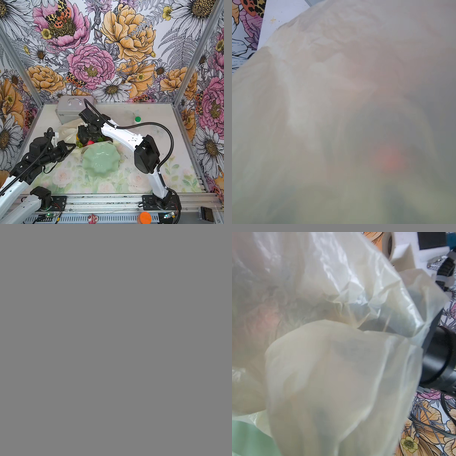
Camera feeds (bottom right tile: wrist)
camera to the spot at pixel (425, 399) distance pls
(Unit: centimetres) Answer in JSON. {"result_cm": 76.6}
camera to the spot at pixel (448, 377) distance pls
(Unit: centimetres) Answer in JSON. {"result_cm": 14.4}
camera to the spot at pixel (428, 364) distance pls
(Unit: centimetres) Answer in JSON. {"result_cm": 13.9}
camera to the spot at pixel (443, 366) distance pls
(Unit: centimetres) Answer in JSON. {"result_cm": 14.1}
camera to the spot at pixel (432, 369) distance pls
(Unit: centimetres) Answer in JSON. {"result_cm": 14.2}
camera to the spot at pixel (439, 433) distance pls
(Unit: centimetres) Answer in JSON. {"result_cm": 72.2}
